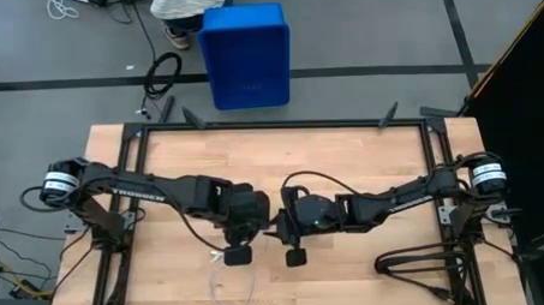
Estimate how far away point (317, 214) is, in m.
0.762
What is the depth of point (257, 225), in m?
0.813
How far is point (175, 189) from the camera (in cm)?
69.5
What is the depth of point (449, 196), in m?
0.705
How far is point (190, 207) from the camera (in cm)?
69.5
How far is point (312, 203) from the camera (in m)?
0.774
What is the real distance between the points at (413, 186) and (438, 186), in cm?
5.0
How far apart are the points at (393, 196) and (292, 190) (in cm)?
24.0
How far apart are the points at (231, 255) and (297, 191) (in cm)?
21.7
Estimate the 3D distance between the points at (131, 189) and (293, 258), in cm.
38.1
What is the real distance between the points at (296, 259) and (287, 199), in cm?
13.7
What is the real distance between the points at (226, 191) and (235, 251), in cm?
15.9
